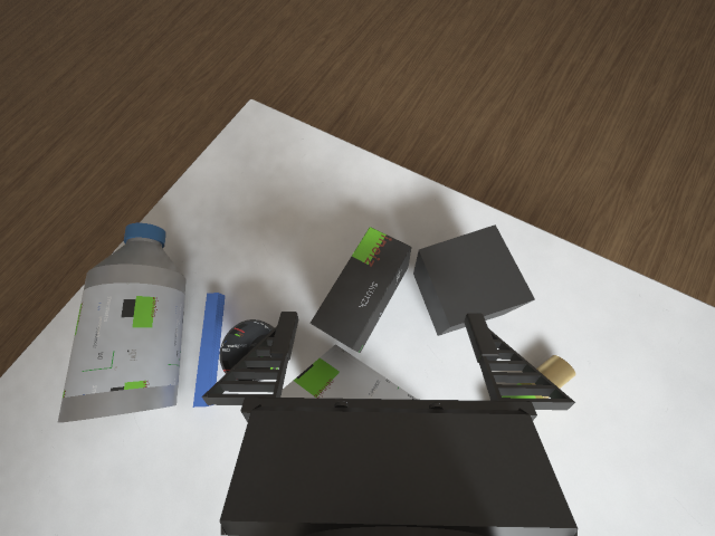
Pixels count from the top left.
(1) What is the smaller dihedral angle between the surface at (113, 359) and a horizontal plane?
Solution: 27°
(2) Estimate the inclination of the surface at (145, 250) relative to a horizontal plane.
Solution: 56°
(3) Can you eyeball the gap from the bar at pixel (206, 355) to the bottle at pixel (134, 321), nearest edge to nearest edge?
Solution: 1 cm
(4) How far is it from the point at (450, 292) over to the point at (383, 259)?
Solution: 5 cm
